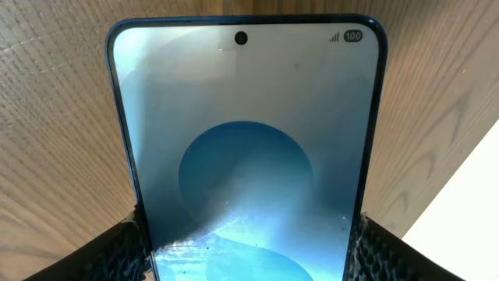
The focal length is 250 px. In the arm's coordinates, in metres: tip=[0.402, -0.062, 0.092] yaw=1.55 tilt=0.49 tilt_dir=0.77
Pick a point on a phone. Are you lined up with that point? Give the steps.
Phone: at (248, 90)
Spot straight below the gripper: (248, 230)
Offset right in the picture ≈ 0.006 m
Offset up in the picture ≈ 0.049 m
Picture right, in the arm's axes = (cos(yaw), sin(yaw)) = (cos(1.55), sin(1.55)) = (0.021, 1.000)
Picture up, in the arm's axes = (-sin(yaw), cos(yaw)) = (-1.000, 0.021)
Move = offset right × picture right + offset up × picture up = 0.006 × (0.021, 1.000) + 0.049 × (-1.000, 0.021) = (-0.049, 0.007) m
New position = tip + move = (0.402, -0.062) + (-0.049, 0.007) = (0.353, -0.055) m
Distance to move = √((-0.049)² + 0.007²) = 0.049 m
Lined up (within 0.02 m)? 0.049 ≥ 0.02, so no
